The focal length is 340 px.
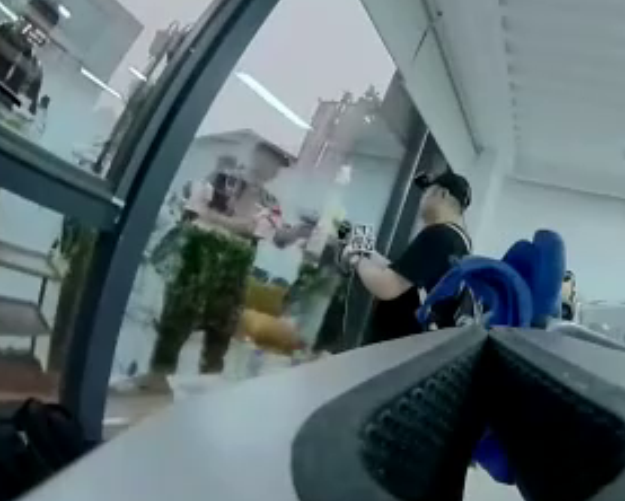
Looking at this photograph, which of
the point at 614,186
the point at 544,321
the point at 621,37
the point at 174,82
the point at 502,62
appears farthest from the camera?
the point at 614,186

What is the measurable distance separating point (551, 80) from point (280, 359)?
101.82 inches

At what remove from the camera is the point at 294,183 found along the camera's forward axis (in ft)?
4.975

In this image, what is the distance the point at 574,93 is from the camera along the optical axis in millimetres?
1880

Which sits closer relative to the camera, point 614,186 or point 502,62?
point 502,62

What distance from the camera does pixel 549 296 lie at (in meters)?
0.133

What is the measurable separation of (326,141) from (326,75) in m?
0.303

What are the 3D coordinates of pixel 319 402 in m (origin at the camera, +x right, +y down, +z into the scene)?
(0.000, 0.032, 0.077)

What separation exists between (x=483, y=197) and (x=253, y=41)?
2.610 meters

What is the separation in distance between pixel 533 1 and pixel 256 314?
2242 mm

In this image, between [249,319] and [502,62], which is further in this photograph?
[502,62]

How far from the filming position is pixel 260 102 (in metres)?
1.206

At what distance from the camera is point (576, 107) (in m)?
2.010

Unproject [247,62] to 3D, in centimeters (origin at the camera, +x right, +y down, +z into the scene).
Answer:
(-24.2, -56.4, 103.7)

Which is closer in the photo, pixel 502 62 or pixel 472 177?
pixel 502 62

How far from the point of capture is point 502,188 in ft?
11.348

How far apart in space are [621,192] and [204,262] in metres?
4.084

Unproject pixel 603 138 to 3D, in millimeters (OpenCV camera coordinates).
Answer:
(2541, -938, 2174)

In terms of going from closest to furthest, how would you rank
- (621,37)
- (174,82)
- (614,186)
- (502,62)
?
(174,82)
(621,37)
(502,62)
(614,186)

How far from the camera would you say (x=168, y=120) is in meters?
0.880

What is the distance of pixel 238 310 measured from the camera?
1.464 m

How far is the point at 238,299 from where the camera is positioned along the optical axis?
1451 millimetres

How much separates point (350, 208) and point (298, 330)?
2.242 feet
